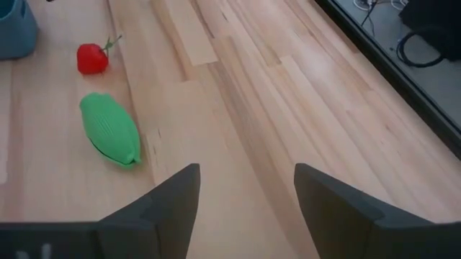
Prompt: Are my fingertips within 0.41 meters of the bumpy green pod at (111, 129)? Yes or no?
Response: yes

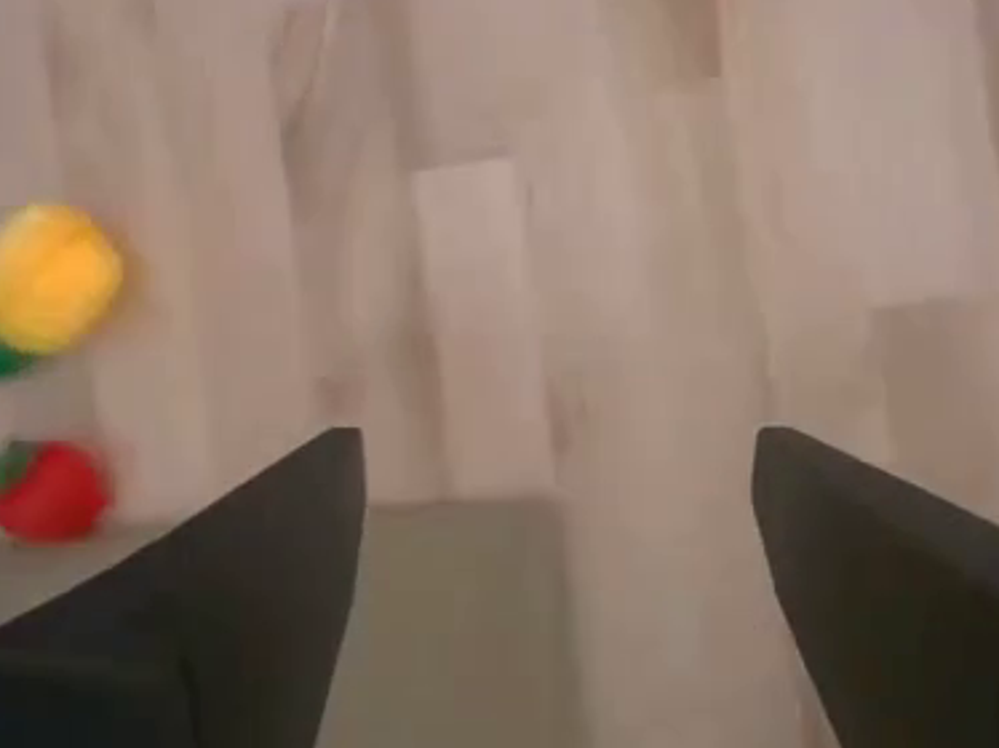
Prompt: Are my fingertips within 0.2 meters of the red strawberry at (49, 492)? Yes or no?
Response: no

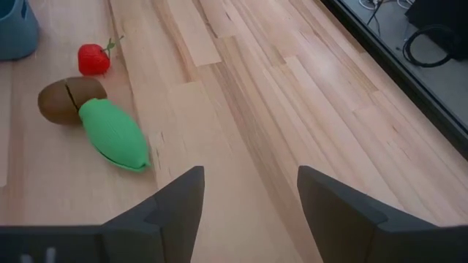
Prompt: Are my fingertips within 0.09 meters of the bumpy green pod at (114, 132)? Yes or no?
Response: no

